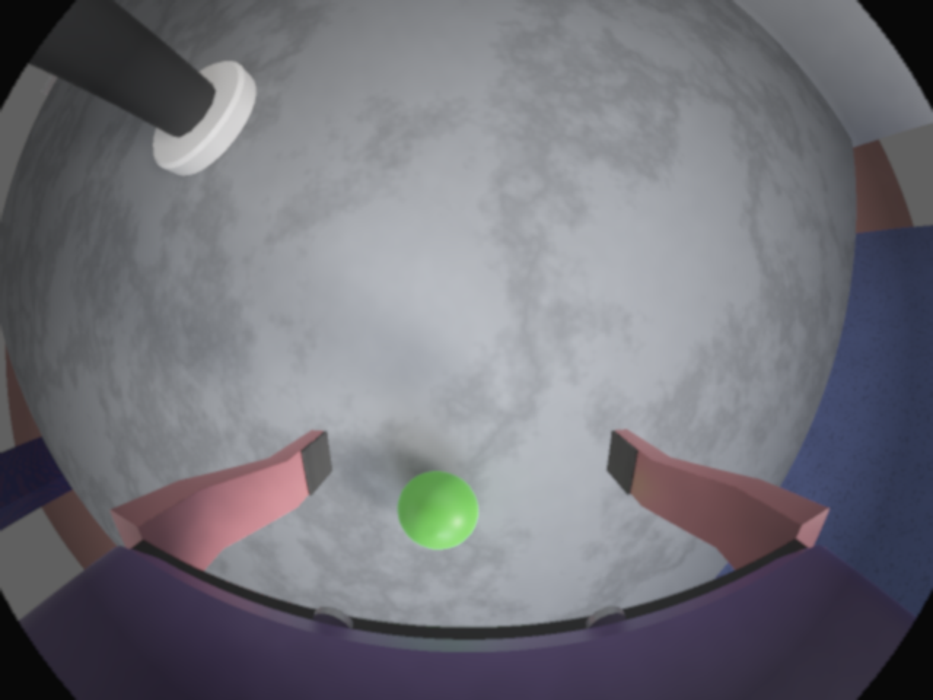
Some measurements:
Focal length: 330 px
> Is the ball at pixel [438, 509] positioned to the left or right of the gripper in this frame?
Left
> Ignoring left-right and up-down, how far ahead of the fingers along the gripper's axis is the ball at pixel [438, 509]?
1.7 centimeters
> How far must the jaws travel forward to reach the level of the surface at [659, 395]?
5.9 centimeters
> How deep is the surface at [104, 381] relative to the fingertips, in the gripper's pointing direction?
4.4 centimeters
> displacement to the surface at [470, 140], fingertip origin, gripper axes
Right by 0.1 centimeters, up by 14.8 centimeters, forward by 5.3 centimeters
